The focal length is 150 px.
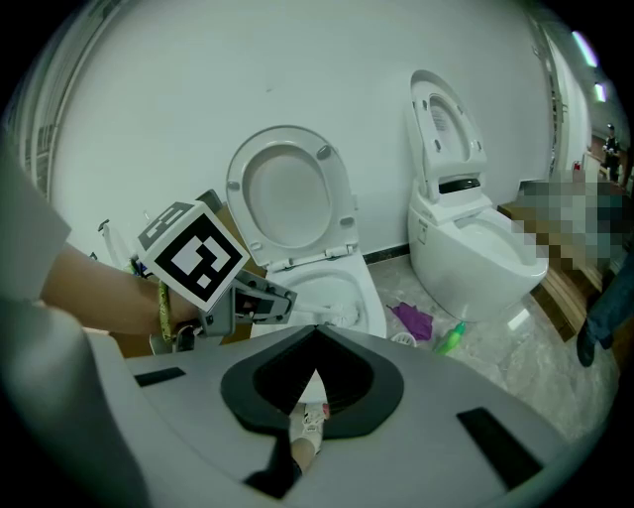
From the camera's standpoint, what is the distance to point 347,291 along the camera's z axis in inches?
19.49

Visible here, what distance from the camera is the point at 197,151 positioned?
509 millimetres

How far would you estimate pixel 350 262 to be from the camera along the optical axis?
47.9 cm

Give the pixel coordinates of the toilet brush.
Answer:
[337, 317]

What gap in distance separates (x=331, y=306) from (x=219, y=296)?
50.2 cm

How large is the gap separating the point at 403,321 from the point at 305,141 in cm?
78.3

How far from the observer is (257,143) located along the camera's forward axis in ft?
1.070

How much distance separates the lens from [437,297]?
1.980ft

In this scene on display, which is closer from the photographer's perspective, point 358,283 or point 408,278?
point 358,283

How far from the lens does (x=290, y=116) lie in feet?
1.598

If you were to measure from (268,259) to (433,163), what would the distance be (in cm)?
67.9

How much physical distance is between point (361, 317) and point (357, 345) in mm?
371

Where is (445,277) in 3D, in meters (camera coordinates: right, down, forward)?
(0.537, 0.102, 0.508)

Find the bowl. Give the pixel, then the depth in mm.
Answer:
(332, 289), 537 mm

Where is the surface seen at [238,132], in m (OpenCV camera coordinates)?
(-0.341, -0.523, 0.499)

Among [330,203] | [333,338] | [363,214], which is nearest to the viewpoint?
[333,338]

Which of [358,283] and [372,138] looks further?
[372,138]

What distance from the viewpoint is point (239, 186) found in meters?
0.376

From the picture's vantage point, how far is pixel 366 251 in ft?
2.991
